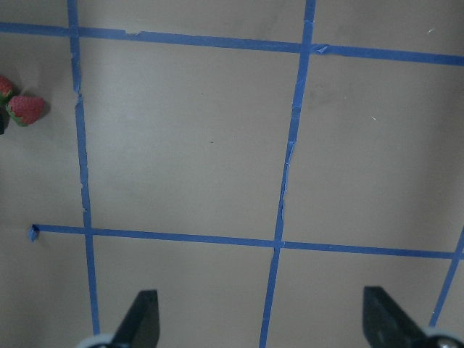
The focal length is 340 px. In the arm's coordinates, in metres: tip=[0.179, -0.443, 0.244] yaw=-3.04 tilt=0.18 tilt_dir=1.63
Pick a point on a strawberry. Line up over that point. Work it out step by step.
Strawberry: at (25, 109)
Spot straight below the gripper: (246, 165)
Error right in the picture ≈ -0.233 m
Error up in the picture ≈ 0.075 m
Picture right, in the arm's axes = (cos(yaw), sin(yaw)) = (cos(-3.04), sin(-3.04)) = (-0.995, -0.101)
Picture up, in the arm's axes = (-sin(yaw), cos(yaw)) = (0.101, -0.995)
Move = error right · picture right + error up · picture up = -0.233 · (-0.995, -0.101) + 0.075 · (0.101, -0.995) = (0.239, -0.051) m
Goal = tip + move = (0.179, -0.443) + (0.239, -0.051) = (0.418, -0.494) m
Distance to move = √(0.239² + (-0.051)²) = 0.244 m
Lined up already (within 0.02 m)? 0.244 ≥ 0.02, so no
